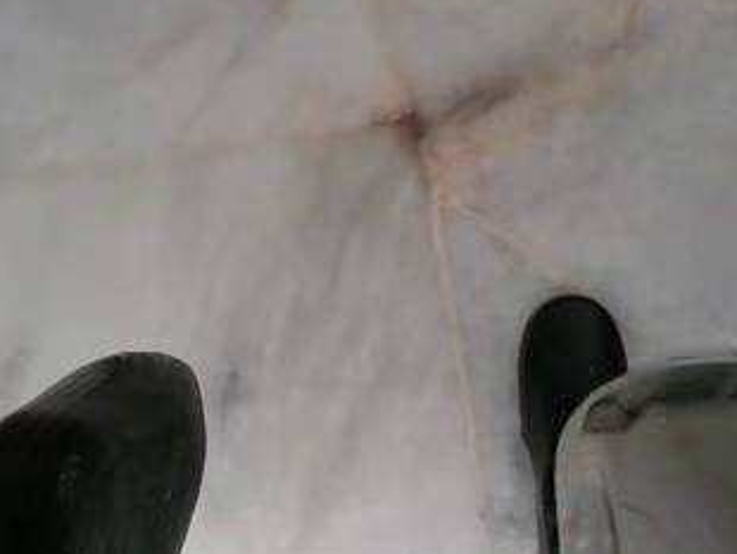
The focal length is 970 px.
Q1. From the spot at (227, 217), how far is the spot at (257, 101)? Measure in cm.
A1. Approx. 8.3 cm.

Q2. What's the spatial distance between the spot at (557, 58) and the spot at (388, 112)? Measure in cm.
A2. Approx. 11.9 cm.

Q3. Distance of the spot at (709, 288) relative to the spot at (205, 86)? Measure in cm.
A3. Approx. 37.0 cm.

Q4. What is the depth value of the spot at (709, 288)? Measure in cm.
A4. Approx. 63.3 cm.

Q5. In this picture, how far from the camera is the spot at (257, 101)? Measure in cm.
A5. Approx. 67.9 cm.

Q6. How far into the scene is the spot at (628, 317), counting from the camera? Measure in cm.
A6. Approx. 64.0 cm.

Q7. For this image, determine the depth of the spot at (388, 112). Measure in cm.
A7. Approx. 66.6 cm.

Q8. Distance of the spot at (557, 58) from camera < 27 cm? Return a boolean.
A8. False

